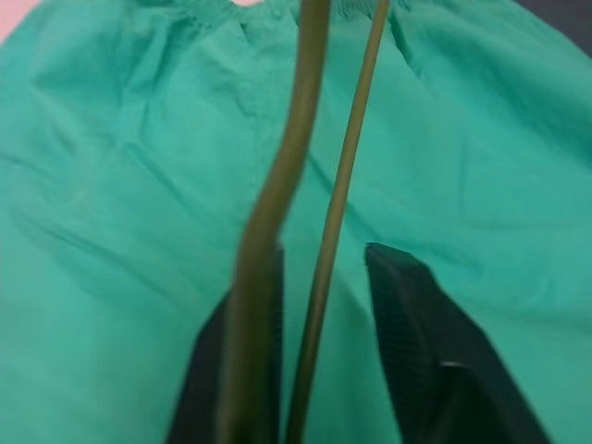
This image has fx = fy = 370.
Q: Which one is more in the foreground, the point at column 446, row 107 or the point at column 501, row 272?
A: the point at column 501, row 272
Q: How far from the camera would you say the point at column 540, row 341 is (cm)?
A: about 13.1cm
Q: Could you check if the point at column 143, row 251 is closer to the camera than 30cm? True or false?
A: true
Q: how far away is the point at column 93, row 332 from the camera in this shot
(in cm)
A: about 13.4cm
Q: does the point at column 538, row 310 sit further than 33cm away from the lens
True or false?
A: false
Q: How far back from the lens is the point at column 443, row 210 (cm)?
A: about 14.9cm
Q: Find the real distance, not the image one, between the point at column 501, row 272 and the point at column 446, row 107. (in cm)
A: about 7.9cm
